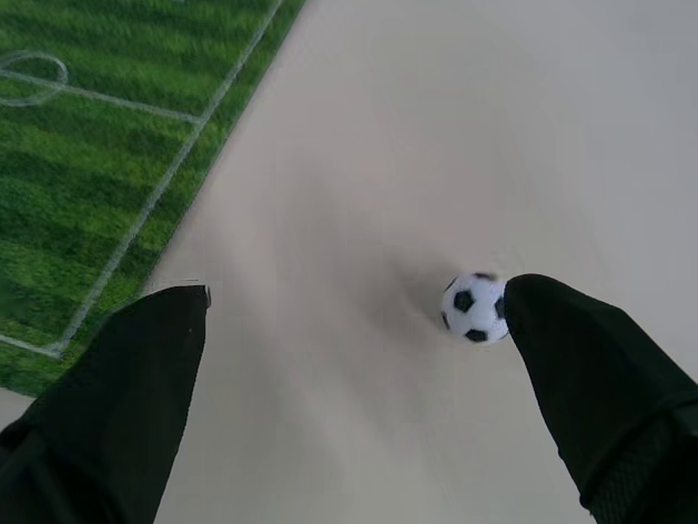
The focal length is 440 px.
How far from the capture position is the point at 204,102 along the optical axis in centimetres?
19.2

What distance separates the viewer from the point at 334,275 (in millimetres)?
158

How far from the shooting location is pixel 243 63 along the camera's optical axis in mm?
206

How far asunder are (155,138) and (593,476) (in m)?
0.18

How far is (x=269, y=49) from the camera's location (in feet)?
0.69

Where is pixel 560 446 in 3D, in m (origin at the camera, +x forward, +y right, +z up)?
(0.077, 0.037, -0.033)

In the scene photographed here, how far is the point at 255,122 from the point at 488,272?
115mm

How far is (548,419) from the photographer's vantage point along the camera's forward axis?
0.08m

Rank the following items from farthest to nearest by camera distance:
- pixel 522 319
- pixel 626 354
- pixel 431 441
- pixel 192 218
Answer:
pixel 192 218
pixel 431 441
pixel 522 319
pixel 626 354

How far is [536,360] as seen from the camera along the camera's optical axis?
8.8 cm

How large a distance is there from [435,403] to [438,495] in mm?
26

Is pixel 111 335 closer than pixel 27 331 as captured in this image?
Yes

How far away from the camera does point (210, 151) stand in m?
0.18

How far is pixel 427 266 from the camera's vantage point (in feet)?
0.52

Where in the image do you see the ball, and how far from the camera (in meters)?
[475,306], 0.131 meters

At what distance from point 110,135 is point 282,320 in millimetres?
108

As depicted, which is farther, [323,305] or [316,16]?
[316,16]

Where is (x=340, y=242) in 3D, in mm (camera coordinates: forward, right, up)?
(165, -3, 7)
